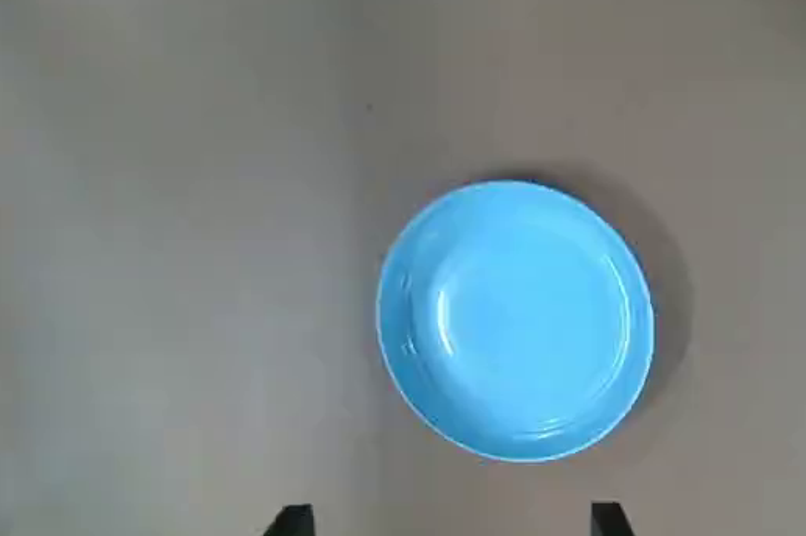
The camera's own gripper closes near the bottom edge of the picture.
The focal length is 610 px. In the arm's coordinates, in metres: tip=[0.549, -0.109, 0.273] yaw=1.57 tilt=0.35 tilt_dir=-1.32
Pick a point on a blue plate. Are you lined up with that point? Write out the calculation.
Blue plate: pixel (516, 312)
Spot straight below the gripper: (611, 313)
Error right in the image: about -0.066 m
Error up in the image: about -0.004 m
Image right, in the arm's axes = (cos(yaw), sin(yaw)) = (cos(1.57), sin(1.57)) = (0.001, 1.000)
Image up, in the arm's axes = (-sin(yaw), cos(yaw)) = (-1.000, 0.001)
Move = error right * image right + error up * image up = -0.066 * (0.001, 1.000) + (-0.004) * (-1.000, 0.001) = (0.004, -0.066) m
Goal = tip + move = (0.549, -0.109) + (0.004, -0.066) = (0.553, -0.175) m
Distance to move = sqrt(0.004^2 + (-0.066)^2) = 0.066 m
Lined up (within 0.02 m)? 0.066 >= 0.02, so no
